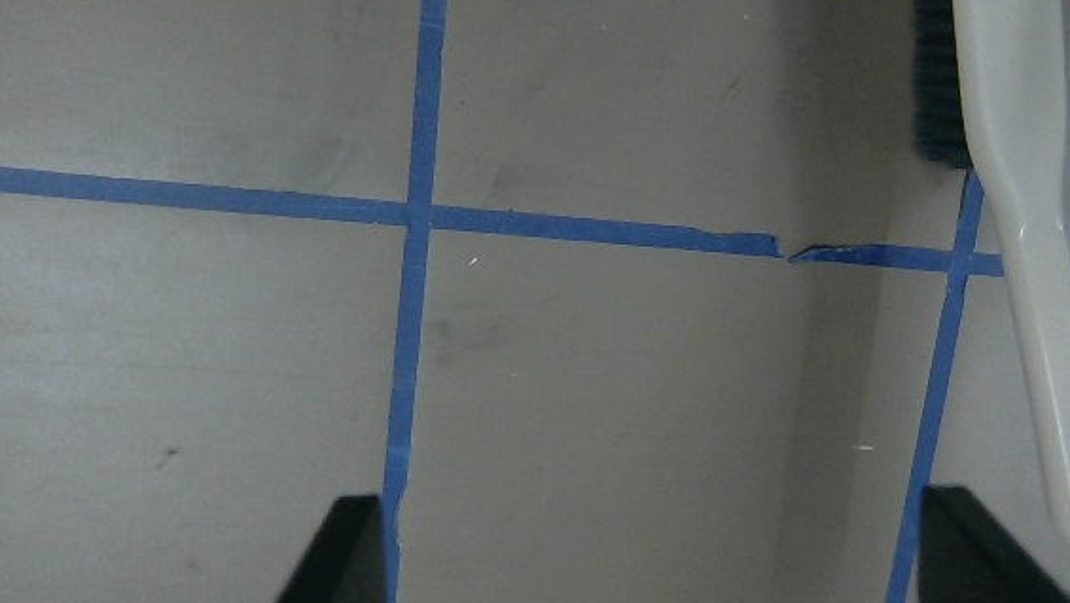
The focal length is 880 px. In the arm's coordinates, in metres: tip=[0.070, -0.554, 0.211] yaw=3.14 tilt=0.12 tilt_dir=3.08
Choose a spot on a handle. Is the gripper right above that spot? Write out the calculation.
Handle: at (1055, 347)
Going straight down, the gripper lands at: (553, 279)
Error right in the picture ≈ 0.175 m
Error up in the picture ≈ -0.018 m
Picture right, in the arm's axes = (cos(yaw), sin(yaw)) = (cos(3.14), sin(3.14)) = (-1.000, 0.002)
Picture up, in the arm's axes = (-sin(yaw), cos(yaw)) = (-0.002, -1.000)
Move = error right × picture right + error up × picture up = 0.175 × (-1.000, 0.002) + (-0.018) × (-0.002, -1.000) = (-0.175, 0.018) m
Goal = tip + move = (0.070, -0.554) + (-0.175, 0.018) = (-0.105, -0.536) m
Length of the move = √((-0.175)² + 0.018²) = 0.176 m
Lined up (within 0.02 m)? 0.176 ≥ 0.02, so no
